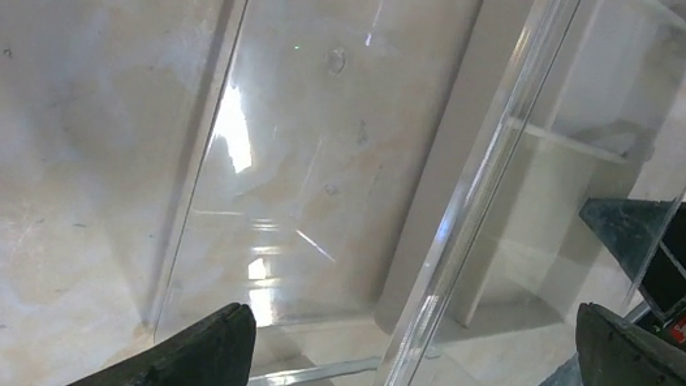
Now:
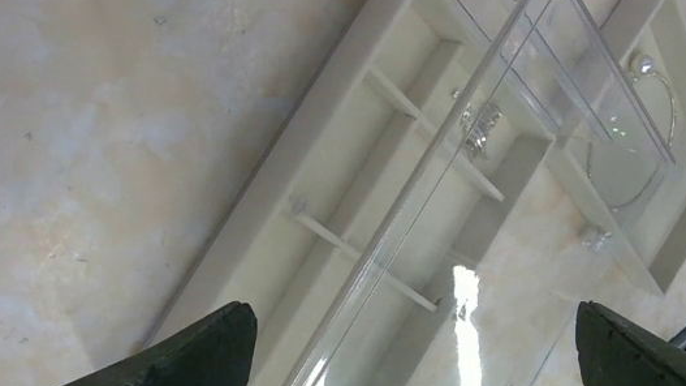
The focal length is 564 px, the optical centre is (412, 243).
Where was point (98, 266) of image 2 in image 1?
[99, 232]
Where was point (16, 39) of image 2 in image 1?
out of view
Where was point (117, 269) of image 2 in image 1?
[124, 235]
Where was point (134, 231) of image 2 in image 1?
[148, 187]
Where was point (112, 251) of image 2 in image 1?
[119, 212]
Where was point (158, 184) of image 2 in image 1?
[181, 126]
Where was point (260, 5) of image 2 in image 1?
out of view
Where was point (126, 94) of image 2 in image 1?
out of view
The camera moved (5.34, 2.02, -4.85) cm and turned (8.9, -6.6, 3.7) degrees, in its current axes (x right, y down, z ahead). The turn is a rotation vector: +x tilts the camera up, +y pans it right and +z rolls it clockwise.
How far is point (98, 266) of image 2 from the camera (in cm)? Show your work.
Match in image 1: (99, 232)
Lens distortion: small
Without the rotation = (99, 232) rotated by (-8.9, 6.6, -3.7) degrees = (179, 336)
Parallax in x = 179 − 98 = 81 px
Pixels from centre = 179 − 412 = -233 px
Depth = (focal length × move right − pixels from centre × move ahead) / parallax = (564 × 5.34 − (-233) × (-4.85)) / 81 = (3011.76 − 1130.05) / 81 = 1881.71 / 81 = 23.2 cm
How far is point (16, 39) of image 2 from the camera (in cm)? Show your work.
Match in image 1: out of view, so can't triangulate
Depth ≈ 18.9 cm
